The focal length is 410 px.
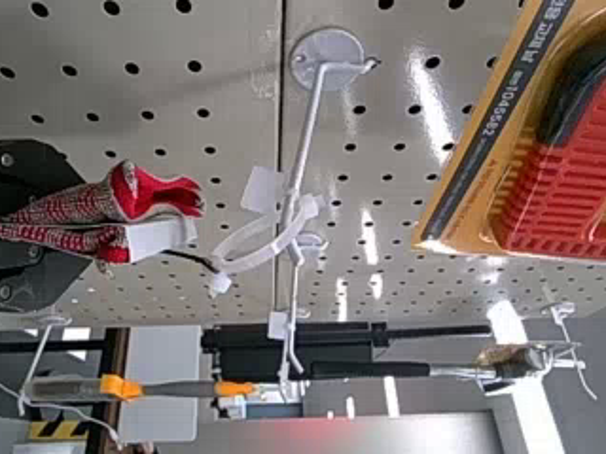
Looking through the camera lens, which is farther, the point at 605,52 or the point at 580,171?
the point at 580,171

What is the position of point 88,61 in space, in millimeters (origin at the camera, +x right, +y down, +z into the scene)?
(-98, -76, 178)

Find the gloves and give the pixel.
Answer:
(150, 193)

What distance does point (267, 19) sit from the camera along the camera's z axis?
0.567 feet

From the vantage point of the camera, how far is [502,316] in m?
0.55

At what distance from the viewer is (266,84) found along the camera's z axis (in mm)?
201

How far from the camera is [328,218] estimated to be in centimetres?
31.4

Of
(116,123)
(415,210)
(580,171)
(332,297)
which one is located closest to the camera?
(580,171)

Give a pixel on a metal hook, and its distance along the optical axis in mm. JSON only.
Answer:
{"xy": [303, 142], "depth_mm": 166}

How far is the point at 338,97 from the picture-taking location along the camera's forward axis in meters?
0.21

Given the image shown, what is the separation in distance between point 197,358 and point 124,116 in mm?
1107

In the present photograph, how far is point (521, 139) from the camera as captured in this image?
138 mm

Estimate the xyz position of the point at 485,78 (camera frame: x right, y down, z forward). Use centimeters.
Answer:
(9.0, -7.4, 21.0)

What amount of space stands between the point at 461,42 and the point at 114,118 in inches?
6.82

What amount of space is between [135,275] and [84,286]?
0.206ft

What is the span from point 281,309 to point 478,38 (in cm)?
36.0

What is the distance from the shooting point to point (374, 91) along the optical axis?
0.21 metres

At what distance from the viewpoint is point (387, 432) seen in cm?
180.0

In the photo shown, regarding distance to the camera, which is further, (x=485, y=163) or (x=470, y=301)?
(x=470, y=301)
